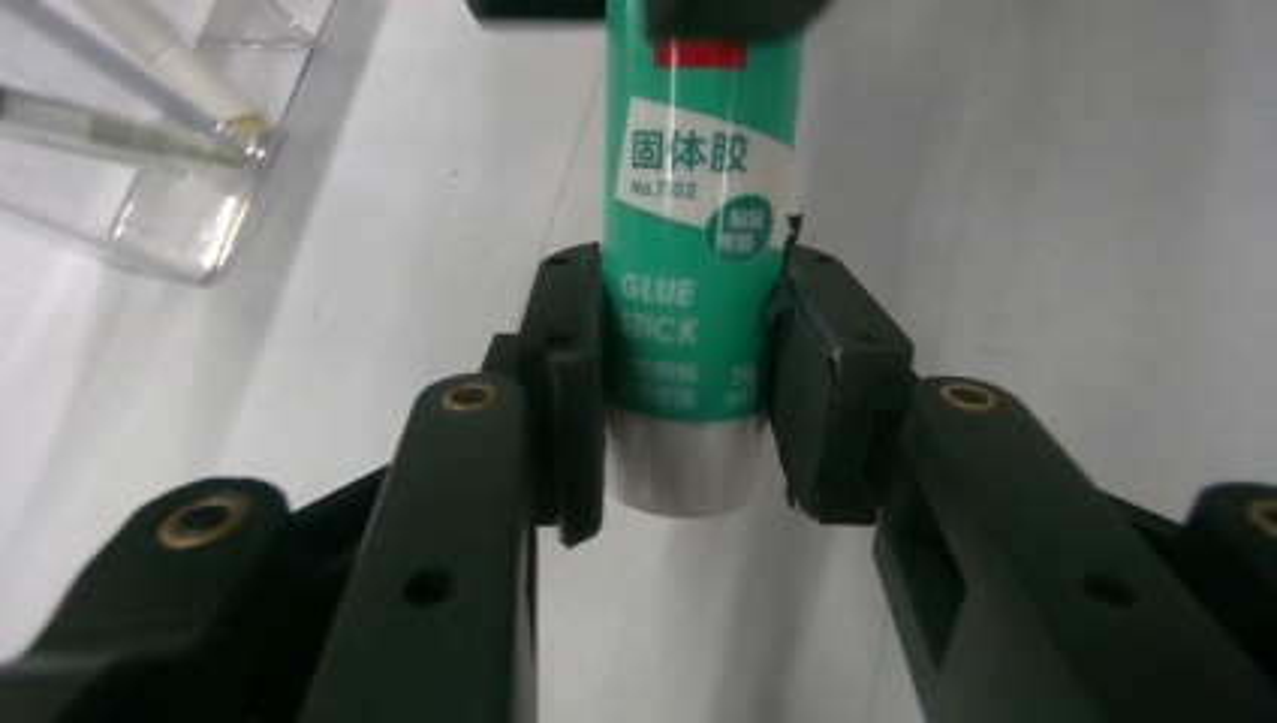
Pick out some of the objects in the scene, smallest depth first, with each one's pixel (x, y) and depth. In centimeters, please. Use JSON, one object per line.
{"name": "pen", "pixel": [37, 118], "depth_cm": 14.6}
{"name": "pen", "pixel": [161, 70], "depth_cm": 16.6}
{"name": "clear plastic container", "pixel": [182, 218], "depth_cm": 20.0}

